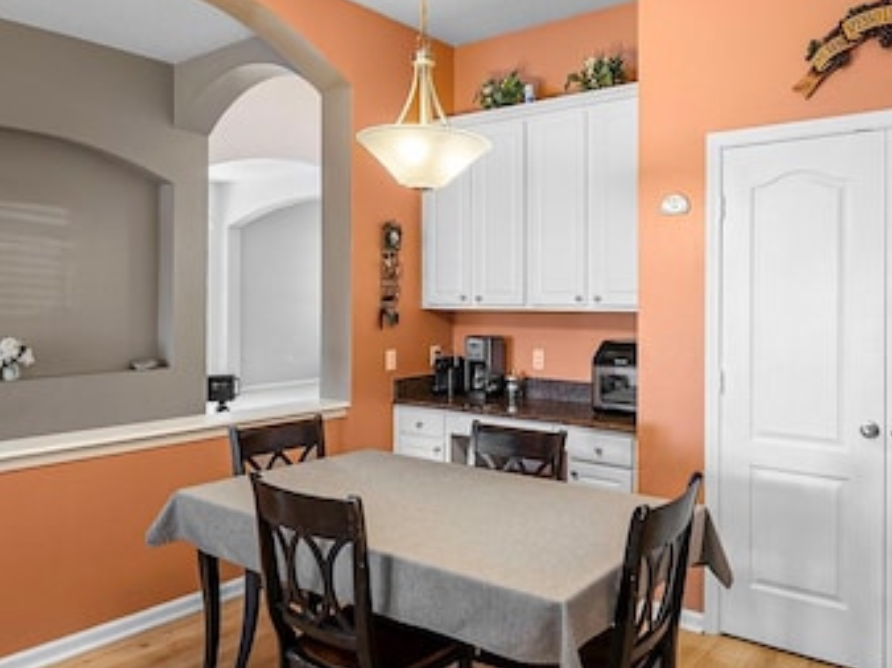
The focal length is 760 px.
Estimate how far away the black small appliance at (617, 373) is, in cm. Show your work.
Opposite edges: (614, 339), (614, 415)
Real size ≈ 37.7 cm
Size in the image = 415 − 339 = 76 px
Distance = focal length × real size / size in the image = 760 × 37.7 / 76 = 377.0 cm
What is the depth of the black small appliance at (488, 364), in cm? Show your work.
Opposite edges: (485, 335), (485, 401)
Real size ≈ 38.4 cm
Size in the image = 401 − 335 = 66 px
Distance = focal length × real size / size in the image = 760 × 38.4 / 66 = 442.2 cm
